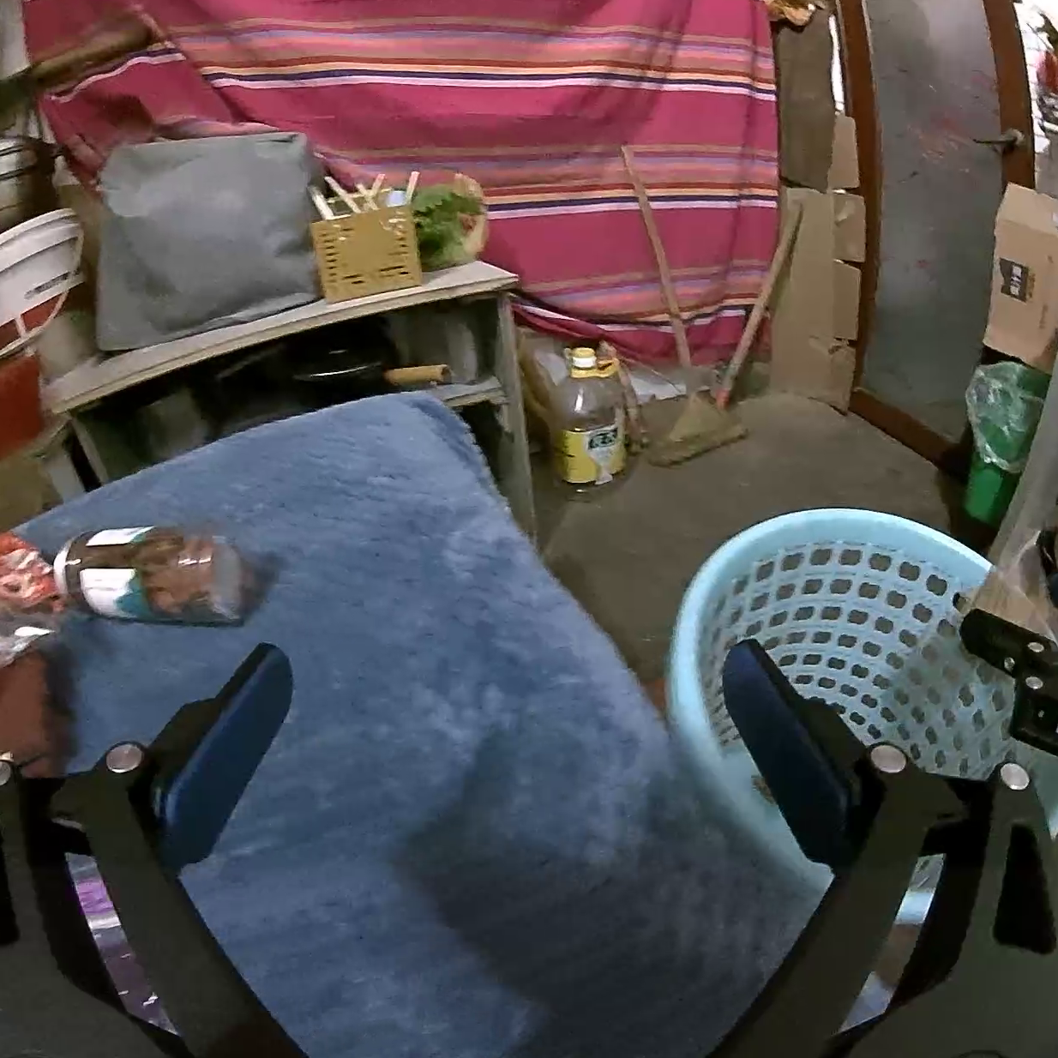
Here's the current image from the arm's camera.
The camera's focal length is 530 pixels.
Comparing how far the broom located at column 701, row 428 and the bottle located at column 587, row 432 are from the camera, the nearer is the bottle.
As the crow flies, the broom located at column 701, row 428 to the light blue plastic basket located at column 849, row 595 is 43.4 inches.
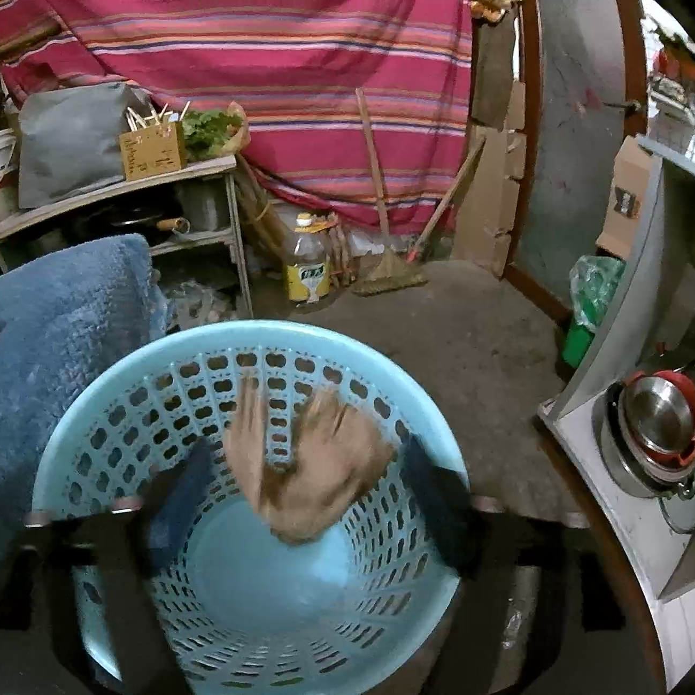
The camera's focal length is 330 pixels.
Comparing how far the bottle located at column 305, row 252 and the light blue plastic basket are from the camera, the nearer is the light blue plastic basket.
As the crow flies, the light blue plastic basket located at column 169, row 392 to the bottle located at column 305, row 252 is 35.1 inches.
